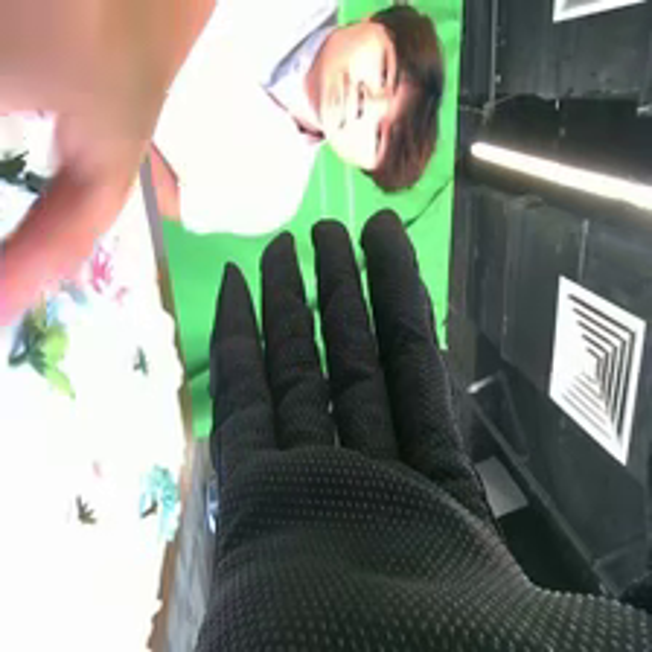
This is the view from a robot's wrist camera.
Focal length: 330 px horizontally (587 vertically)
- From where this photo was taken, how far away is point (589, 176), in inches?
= 67.2
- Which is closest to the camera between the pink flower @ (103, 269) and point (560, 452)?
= pink flower @ (103, 269)
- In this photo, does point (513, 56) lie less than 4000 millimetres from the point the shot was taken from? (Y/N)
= Y
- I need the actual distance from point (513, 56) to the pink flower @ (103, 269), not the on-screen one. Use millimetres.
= 2603
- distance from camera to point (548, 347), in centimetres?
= 208.9
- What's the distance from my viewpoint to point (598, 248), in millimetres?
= 1787
